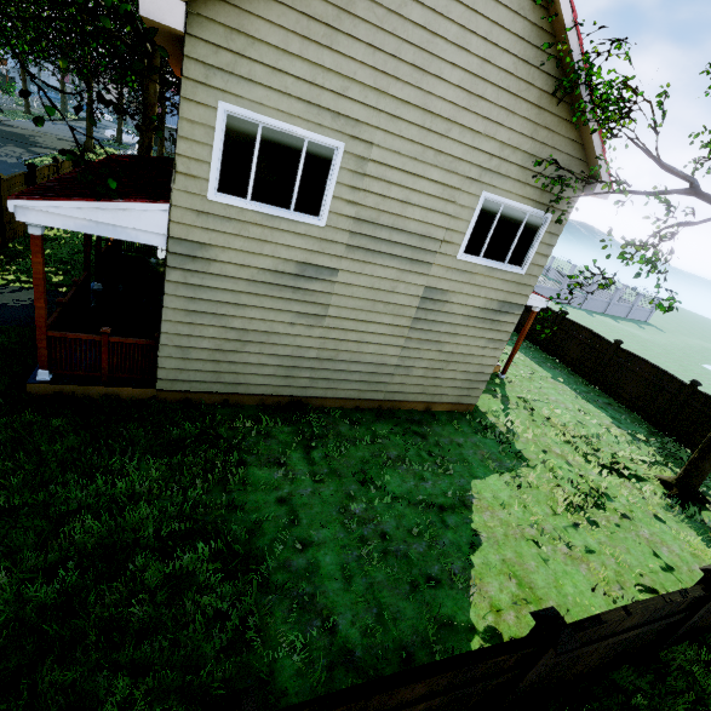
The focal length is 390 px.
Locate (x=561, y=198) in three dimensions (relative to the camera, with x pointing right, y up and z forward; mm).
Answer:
(4155, 3174, 7746)

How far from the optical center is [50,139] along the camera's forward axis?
33861mm

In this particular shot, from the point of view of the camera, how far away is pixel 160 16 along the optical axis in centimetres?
474

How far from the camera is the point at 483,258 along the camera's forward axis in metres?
8.52

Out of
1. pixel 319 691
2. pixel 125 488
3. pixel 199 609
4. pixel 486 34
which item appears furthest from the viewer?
pixel 486 34

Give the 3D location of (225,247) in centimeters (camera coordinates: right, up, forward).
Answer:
(-223, 186, 664)

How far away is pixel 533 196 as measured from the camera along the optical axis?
8099 mm

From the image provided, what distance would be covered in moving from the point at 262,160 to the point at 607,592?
30.3 feet

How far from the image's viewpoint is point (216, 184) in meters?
6.13

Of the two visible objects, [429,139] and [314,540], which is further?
[429,139]

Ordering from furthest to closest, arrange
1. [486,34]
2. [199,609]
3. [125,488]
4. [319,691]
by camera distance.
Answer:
[486,34]
[125,488]
[199,609]
[319,691]

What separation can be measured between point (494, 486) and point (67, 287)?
1227 centimetres

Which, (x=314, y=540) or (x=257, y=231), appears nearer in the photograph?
(x=314, y=540)

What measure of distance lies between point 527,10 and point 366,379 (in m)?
7.34

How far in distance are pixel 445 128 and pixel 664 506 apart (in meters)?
10.0

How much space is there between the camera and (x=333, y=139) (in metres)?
6.32

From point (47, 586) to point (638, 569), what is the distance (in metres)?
9.38

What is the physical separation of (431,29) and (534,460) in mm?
9167

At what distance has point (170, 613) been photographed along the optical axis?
14.8 ft

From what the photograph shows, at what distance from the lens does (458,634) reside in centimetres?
533

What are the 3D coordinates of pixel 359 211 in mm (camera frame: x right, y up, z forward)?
(69, 2645, 7061)

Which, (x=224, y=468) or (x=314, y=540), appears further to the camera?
(x=224, y=468)

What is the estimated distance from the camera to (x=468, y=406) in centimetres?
1083
